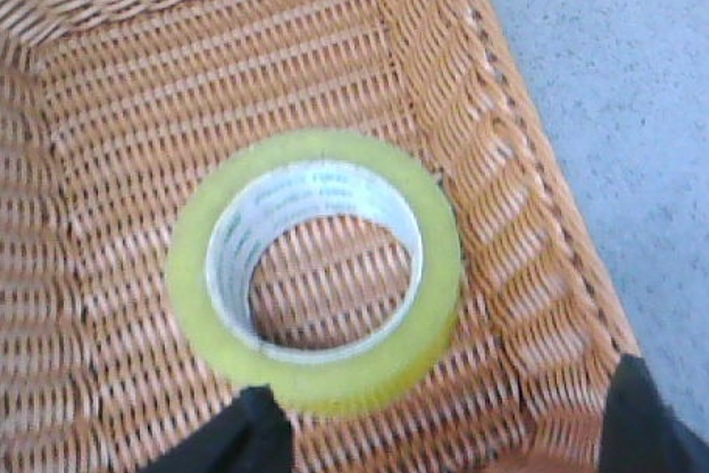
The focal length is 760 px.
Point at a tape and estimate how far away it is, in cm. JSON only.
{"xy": [302, 176], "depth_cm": 30.5}
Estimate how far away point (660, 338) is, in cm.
34.2
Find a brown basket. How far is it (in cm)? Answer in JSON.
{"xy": [126, 61], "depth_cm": 37.7}
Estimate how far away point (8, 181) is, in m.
0.331
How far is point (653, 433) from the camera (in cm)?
10.2
